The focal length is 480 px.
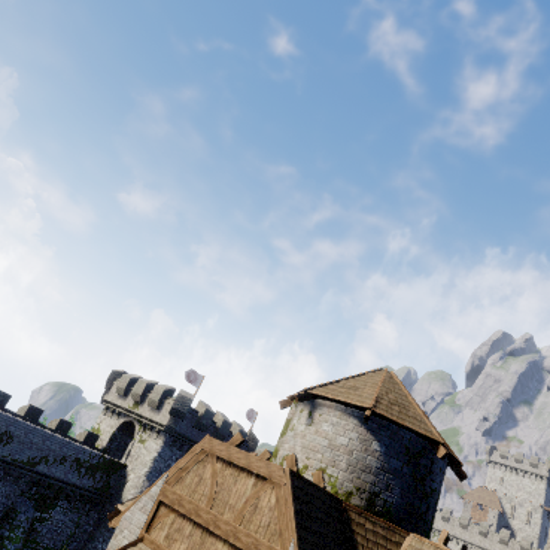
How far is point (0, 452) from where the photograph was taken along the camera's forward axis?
31781mm

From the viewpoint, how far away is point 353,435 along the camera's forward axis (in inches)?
598

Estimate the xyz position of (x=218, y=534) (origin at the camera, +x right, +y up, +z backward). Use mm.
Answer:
(-1409, -6388, -11887)

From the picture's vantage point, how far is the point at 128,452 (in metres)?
40.1

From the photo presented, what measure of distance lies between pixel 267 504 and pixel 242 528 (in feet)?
2.64

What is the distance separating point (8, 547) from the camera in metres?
31.6

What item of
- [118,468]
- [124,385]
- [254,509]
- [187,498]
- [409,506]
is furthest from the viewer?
[124,385]

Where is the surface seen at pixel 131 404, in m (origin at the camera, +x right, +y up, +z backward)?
(-12.86, -11.75, -42.72)

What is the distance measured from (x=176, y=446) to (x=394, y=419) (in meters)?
29.3

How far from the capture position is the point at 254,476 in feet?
40.6

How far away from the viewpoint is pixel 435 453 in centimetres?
1502

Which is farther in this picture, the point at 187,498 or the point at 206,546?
the point at 187,498

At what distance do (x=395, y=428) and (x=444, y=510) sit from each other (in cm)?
7959

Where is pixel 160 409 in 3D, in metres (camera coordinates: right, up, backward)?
(-9.77, -11.49, -40.50)

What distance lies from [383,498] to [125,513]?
24.6 feet

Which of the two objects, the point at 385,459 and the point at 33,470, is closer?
the point at 385,459

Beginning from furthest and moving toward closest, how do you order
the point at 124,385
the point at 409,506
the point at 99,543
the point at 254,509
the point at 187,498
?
1. the point at 124,385
2. the point at 99,543
3. the point at 409,506
4. the point at 187,498
5. the point at 254,509

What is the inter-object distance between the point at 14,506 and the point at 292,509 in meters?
30.4

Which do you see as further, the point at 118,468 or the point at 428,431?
the point at 118,468

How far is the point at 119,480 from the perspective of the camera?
1534 inches

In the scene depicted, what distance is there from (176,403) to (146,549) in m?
27.3

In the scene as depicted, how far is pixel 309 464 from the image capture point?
50.2ft

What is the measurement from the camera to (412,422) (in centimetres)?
1552
